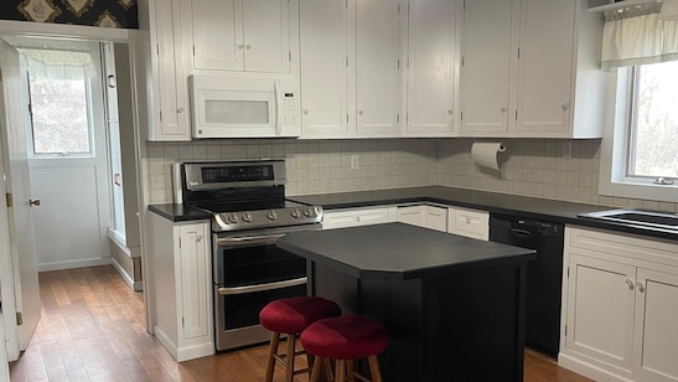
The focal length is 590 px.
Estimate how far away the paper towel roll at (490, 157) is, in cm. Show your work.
Edge pixels: (470, 151), (505, 151)
Real size ≈ 26.8 cm
Apparent size = 505 - 470 = 35 px
Distance from the camera = focal length × real size / apparent size = 590 × 26.8 / 35 = 451.8 cm
